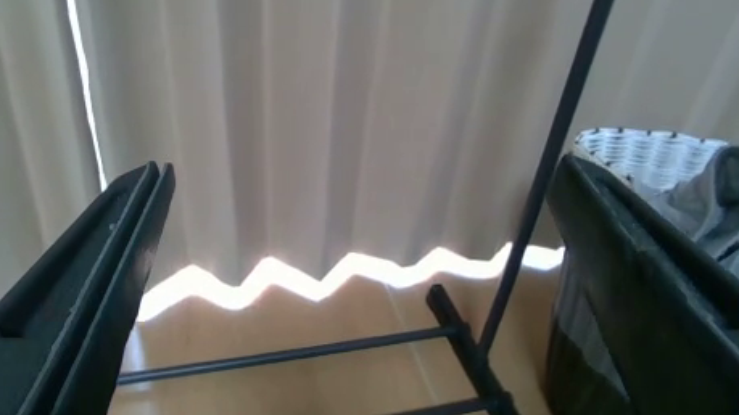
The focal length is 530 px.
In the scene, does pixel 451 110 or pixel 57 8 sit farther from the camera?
pixel 451 110

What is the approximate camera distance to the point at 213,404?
0.870 meters

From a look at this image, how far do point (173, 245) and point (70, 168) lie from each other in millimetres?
242

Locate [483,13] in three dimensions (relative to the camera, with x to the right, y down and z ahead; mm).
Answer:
(185, -321, 877)

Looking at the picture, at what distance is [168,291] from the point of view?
1023mm

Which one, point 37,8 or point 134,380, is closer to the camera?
point 37,8

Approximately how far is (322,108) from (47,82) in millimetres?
435

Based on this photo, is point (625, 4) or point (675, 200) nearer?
point (675, 200)

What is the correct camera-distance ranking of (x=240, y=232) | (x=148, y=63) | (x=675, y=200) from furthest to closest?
(x=240, y=232) → (x=148, y=63) → (x=675, y=200)

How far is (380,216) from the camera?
108.2 cm

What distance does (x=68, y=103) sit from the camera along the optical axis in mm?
766

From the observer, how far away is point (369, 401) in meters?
0.921

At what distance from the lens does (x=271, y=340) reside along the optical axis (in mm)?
996

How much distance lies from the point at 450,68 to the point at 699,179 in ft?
1.470

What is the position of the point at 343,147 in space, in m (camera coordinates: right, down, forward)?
(-0.051, -0.110, 0.952)

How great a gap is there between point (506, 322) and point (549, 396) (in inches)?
7.35

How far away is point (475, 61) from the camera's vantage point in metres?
0.923

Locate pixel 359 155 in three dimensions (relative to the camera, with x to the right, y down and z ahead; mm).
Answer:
(-23, -99, 985)

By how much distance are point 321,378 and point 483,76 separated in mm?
615

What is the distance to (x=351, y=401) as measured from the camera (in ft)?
3.006

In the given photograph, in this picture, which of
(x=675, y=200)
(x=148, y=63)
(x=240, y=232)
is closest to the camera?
(x=675, y=200)

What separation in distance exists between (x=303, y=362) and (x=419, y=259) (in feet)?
1.155

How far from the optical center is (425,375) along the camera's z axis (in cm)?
97.9
